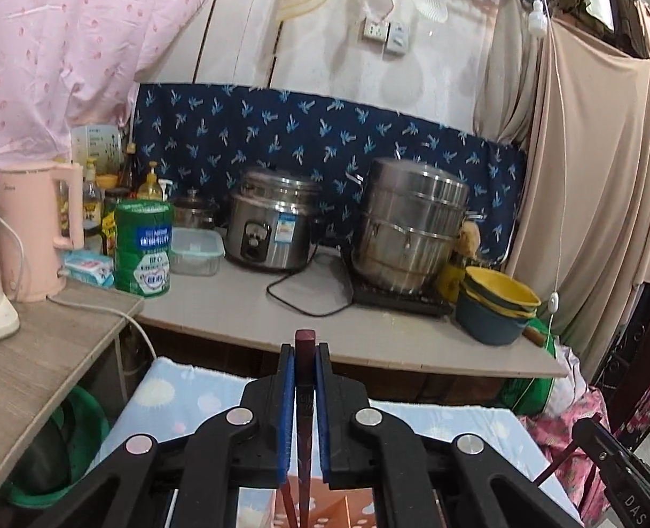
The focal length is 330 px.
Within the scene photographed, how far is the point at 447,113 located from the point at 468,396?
101.0 centimetres

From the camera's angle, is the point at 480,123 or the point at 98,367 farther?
the point at 480,123

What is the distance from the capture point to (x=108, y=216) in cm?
77.1

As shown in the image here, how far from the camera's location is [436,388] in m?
0.814

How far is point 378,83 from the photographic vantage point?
1.073 meters

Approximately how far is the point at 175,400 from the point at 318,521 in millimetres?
271

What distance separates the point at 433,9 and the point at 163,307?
1.177 m

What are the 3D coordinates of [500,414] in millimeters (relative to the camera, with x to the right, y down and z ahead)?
(357, 298, 541)

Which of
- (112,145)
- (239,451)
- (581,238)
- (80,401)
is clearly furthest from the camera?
(581,238)

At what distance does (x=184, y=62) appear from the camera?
98.3 centimetres

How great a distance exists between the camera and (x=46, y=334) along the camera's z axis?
36.5cm

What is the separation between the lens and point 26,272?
15.49 inches

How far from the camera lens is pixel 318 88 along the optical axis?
106.7 centimetres

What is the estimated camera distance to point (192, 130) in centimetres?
99.5

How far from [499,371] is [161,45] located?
1409 mm

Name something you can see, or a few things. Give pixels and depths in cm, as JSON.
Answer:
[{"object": "counter", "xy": [410, 337], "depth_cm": 72.0}]

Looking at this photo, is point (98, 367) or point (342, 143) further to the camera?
point (342, 143)

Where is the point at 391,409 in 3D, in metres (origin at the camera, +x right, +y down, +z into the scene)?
(0.114, 0.244, 0.507)
